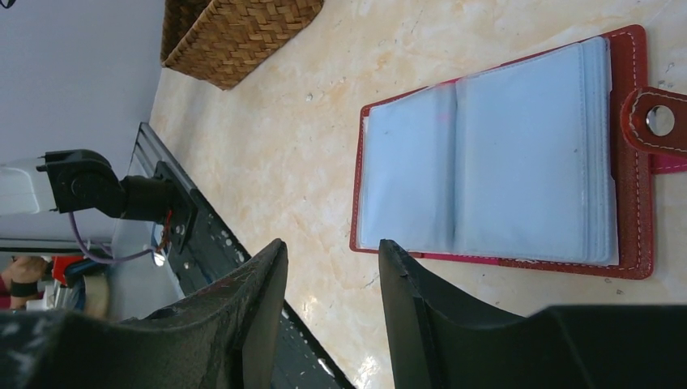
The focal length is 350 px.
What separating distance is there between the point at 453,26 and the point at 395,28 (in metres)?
0.047

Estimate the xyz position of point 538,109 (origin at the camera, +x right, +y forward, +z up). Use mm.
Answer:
(90, 160, 40)

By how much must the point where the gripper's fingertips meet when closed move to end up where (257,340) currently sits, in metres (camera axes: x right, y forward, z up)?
(-0.019, -0.057, -0.017)

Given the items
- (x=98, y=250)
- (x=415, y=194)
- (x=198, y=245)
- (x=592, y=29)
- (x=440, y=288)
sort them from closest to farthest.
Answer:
(x=440, y=288) → (x=592, y=29) → (x=415, y=194) → (x=198, y=245) → (x=98, y=250)

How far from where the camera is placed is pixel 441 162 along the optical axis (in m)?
0.195

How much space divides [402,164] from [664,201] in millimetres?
121

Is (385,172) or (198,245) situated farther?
(198,245)

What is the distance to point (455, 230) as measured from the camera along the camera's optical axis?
0.186 meters

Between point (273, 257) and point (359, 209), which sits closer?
point (273, 257)

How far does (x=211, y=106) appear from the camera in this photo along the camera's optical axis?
0.472m

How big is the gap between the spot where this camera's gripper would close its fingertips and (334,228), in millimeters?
118

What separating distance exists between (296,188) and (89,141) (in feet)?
2.033

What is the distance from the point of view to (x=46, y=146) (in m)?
0.659

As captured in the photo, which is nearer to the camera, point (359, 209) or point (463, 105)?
point (463, 105)

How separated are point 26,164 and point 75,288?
459mm

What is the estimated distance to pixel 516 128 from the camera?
0.548ft

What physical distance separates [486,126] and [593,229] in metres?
0.069

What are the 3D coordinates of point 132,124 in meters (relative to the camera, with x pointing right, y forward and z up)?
(-0.445, 0.731, 0.153)

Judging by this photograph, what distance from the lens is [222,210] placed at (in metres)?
0.410

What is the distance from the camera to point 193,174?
0.490 meters

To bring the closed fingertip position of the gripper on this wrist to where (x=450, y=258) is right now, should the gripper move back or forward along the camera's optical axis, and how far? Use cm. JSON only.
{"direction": "forward", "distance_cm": 4.0}

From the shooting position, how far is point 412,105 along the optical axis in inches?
8.39

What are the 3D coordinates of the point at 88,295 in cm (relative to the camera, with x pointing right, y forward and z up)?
(-51.4, 69.8, -19.8)

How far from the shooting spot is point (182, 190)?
0.494 metres

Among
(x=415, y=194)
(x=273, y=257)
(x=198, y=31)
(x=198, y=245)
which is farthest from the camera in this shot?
(x=198, y=245)

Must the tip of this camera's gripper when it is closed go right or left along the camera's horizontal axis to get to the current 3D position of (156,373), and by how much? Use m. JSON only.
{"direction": "left", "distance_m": 0.022}

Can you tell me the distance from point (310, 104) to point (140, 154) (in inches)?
21.78
